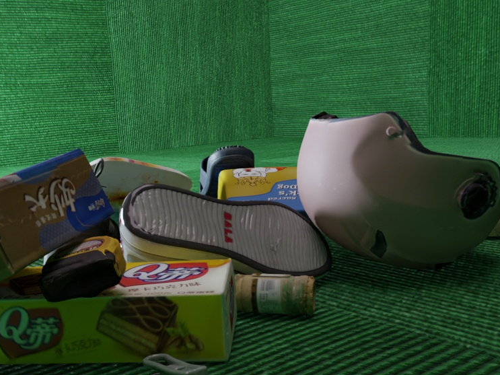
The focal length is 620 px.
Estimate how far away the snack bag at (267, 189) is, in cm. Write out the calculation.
Edge pixels: (217, 191), (304, 210)
Actual size parallel to the image plane ≈ 13.4 cm
Size in the image = √((304 − 217)² + (210 − 191)²) = 89 px
Distance from the camera = focal length × actual size / size in the image = 620 × 13.4 / 89 = 93.3 cm
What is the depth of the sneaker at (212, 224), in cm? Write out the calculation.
Edge pixels: (120, 220), (327, 242)
Actual size parallel to the image plane ≈ 23.6 cm
Size in the image = √((327 − 120)² + (242 − 220)²) = 208 px
Distance from the camera = focal length × actual size / size in the image = 620 × 23.6 / 208 = 70.3 cm
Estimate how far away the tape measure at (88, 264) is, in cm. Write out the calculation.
Edge pixels: (39, 285), (124, 258)
Actual size parallel to the image plane ≈ 7.2 cm
Size in the image = √((124 − 39)² + (285 − 258)²) = 89 px
Distance from the camera = focal length × actual size / size in the image = 620 × 7.2 / 89 = 50.2 cm
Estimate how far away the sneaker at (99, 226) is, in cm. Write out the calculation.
Edge pixels: (97, 160), (43, 264)
Actual size parallel to the image plane ≈ 16.0 cm
Size in the image = √((97 − 43)² + (264 − 160)²) = 117 px
Distance from the camera = focal length × actual size / size in the image = 620 × 16.0 / 117 = 84.8 cm
